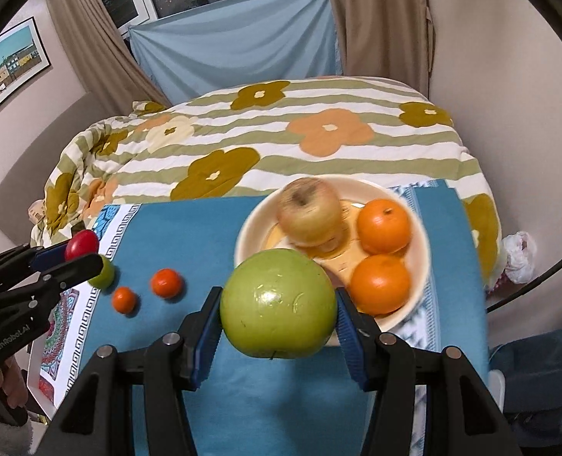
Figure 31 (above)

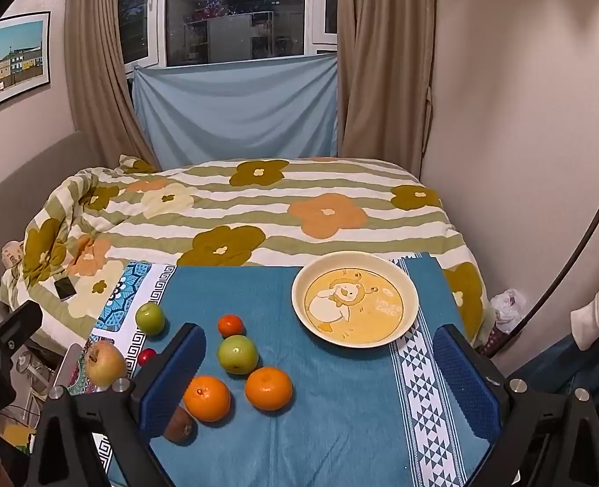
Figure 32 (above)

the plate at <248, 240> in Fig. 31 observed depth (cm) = 25.5
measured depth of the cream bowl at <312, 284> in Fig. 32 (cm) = 45.8
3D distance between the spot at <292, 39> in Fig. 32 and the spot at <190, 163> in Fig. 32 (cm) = 101.5
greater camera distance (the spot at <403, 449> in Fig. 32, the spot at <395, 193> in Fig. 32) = spot at <395, 193> in Fig. 32
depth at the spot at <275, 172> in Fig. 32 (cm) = 123.9
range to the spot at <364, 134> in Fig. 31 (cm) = 68.0
